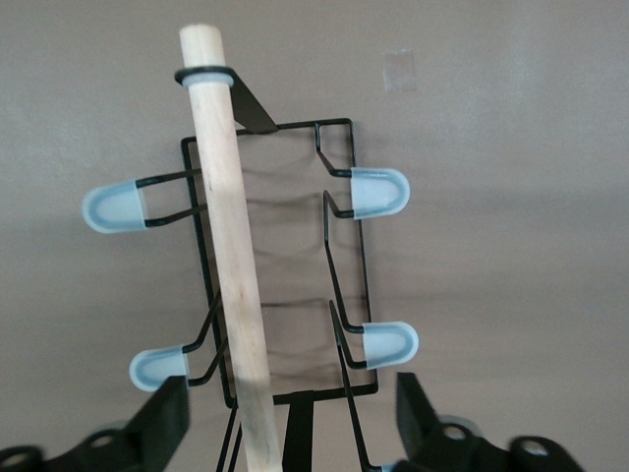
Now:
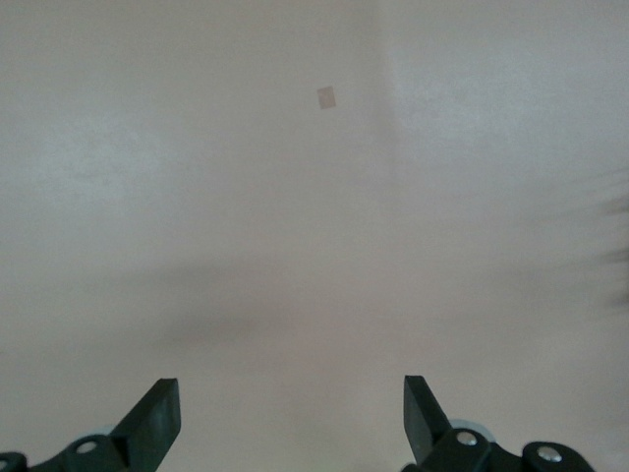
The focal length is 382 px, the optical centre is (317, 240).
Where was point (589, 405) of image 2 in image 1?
out of view
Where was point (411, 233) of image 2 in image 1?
[524, 335]
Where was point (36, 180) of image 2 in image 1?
out of view
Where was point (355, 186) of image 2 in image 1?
[435, 244]
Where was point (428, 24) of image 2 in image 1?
out of view
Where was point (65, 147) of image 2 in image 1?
out of view
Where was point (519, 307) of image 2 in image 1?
out of view
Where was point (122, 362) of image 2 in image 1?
out of view
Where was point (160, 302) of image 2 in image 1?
[59, 422]
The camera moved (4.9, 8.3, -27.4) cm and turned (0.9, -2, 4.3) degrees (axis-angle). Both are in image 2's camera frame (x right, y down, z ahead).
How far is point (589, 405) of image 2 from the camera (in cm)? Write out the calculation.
Same point in image 1: out of view, so can't triangulate
Estimated depth ≈ 62.7 cm
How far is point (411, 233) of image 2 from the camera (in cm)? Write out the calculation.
Same point in image 1: (524, 335)
Lens distortion: small
Without the rotation = (524, 335) rotated by (-0.9, 2, -4.3) degrees = (549, 327)
Parallax in x = 549 - 411 = 138 px
Pixels from centre = 549 - 317 = 232 px
Depth = (focal length × move right - pixels from centre × move ahead) / parallax = (382 × 4.9 - 232 × (-27.4)) / 138 = (1871.8 - (-6356.8)) / 138 = 8228.6 / 138 = 59.6 cm
